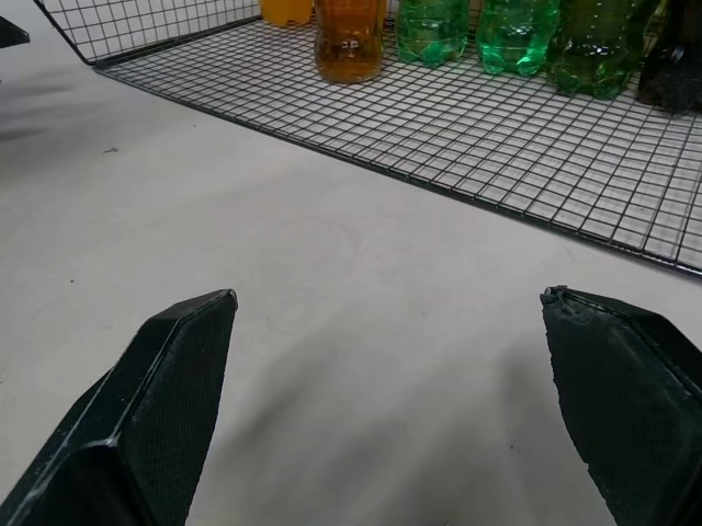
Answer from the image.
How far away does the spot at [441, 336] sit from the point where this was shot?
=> 15.0 cm.
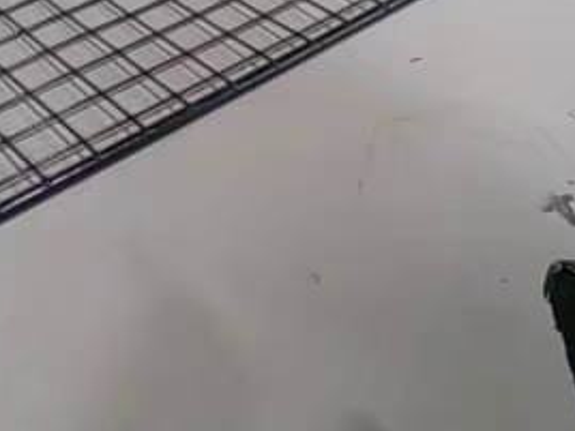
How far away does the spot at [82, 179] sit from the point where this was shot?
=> 17.2 cm.
